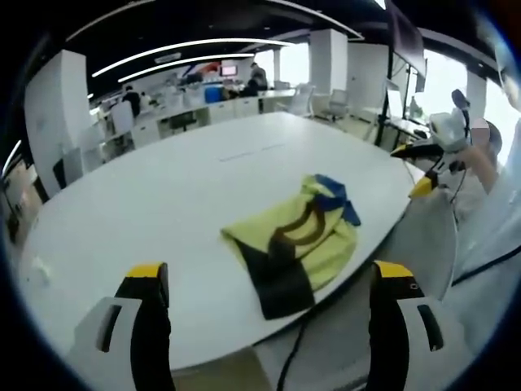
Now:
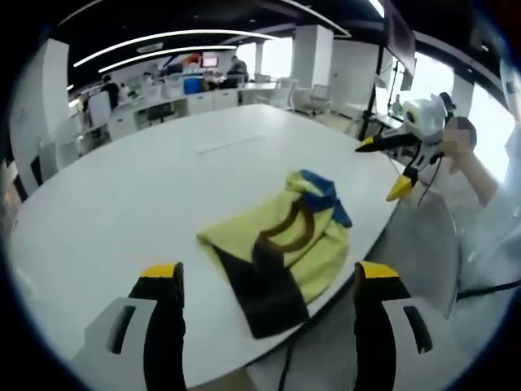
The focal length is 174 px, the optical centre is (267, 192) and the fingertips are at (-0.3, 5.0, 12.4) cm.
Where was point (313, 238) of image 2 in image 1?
[323, 234]
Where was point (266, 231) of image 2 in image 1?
[282, 227]
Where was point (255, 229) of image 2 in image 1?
[272, 225]
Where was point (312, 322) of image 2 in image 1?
[318, 308]
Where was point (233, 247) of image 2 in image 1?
[252, 240]
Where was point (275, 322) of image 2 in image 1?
[284, 307]
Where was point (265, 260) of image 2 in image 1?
[279, 252]
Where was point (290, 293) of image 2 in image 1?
[299, 281]
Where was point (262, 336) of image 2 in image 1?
[272, 317]
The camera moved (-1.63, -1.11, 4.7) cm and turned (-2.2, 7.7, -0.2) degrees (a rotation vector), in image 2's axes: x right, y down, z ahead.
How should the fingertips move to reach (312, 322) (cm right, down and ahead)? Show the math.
In image 1: (318, 308)
Lens distortion: too large to triangulate
Depth ≈ 20.5 cm
Right of the camera ≈ 6.9 cm
Down from the camera ≈ 20.0 cm
From the fingertips = (right, down, depth) - fingertips = (6.9, 20.0, 20.5) - (-0.3, 5.0, 12.4) = (7.2, 15.0, 8.1) cm
Is that point where the fingertips would close? no
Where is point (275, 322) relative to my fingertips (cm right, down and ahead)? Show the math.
In image 1: (284, 307)
Lens distortion: too large to triangulate
Depth ≈ 19.2 cm
Right of the camera ≈ 1.1 cm
Down from the camera ≈ 18.3 cm
From the fingertips = (right, down, depth) - fingertips = (1.1, 18.3, 19.2) - (-0.3, 5.0, 12.4) = (1.4, 13.3, 6.8) cm
Is that point where the fingertips would close? no
